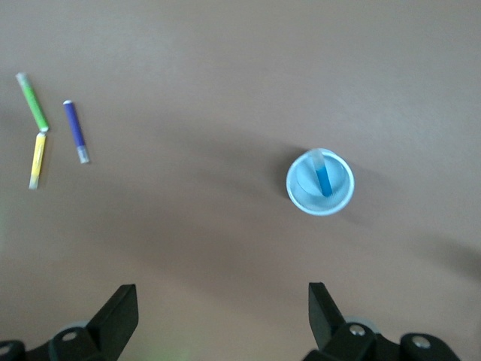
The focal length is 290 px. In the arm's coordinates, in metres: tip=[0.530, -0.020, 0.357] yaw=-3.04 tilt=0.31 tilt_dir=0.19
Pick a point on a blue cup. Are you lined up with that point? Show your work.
Blue cup: pixel (306, 195)
Where the gripper would land: (288, 197)
Gap right in the picture ≈ 0.019 m
Gap up in the picture ≈ -0.009 m
Picture right, in the arm's axes = (cos(yaw), sin(yaw)) = (cos(-3.04), sin(-3.04)) = (-0.995, -0.101)
Picture up, in the arm's axes = (-sin(yaw), cos(yaw)) = (0.101, -0.995)
Move = gap right × picture right + gap up × picture up = 0.019 × (-0.995, -0.101) + (-0.009) × (0.101, -0.995) = (-0.020, 0.007) m
Goal = tip + move = (0.530, -0.020) + (-0.020, 0.007) = (0.510, -0.013) m
Length of the move = √((-0.020)² + 0.007²) = 0.021 m
Lined up (within 0.02 m)? 0.021 ≥ 0.02, so no
